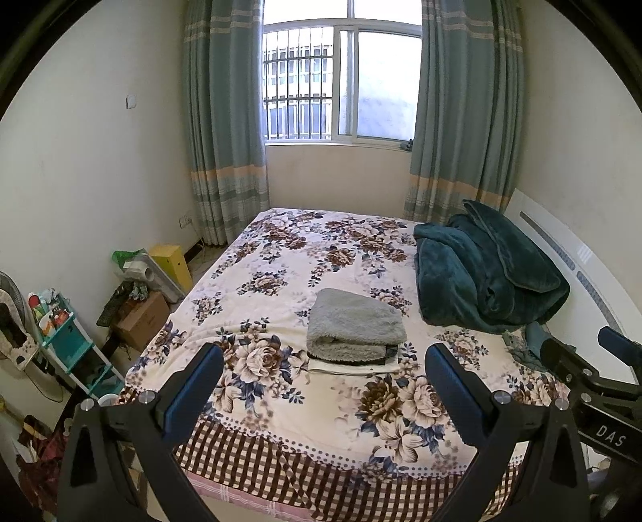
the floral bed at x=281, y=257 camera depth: 1.3 m
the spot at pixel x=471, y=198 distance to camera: 1.6 m
